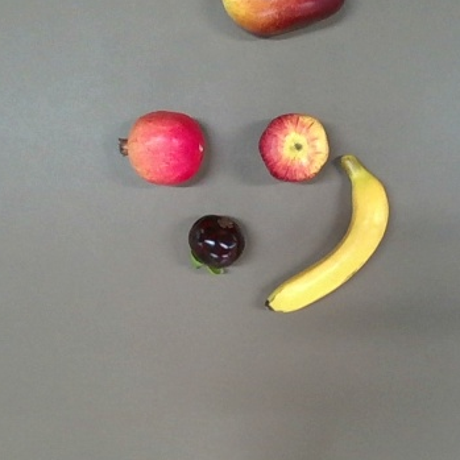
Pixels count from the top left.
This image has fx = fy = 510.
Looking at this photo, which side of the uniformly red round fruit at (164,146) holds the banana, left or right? right
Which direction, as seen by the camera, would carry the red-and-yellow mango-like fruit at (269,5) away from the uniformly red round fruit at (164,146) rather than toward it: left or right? right
